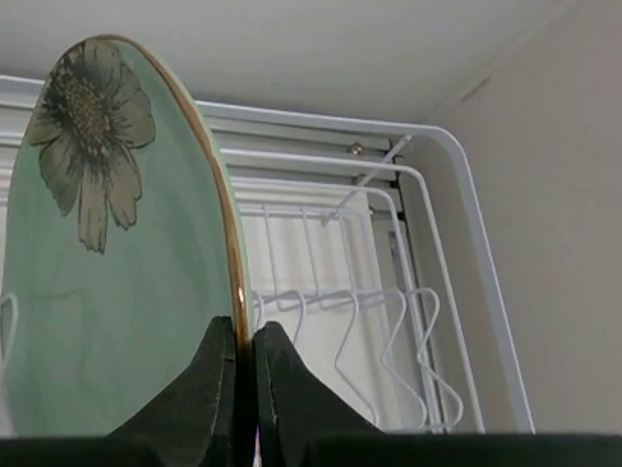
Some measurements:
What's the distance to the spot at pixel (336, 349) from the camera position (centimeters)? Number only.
42.9
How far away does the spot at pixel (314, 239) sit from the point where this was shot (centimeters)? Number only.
45.5
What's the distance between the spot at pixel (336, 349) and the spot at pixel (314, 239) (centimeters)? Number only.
8.4
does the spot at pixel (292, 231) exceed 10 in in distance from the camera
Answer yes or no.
yes
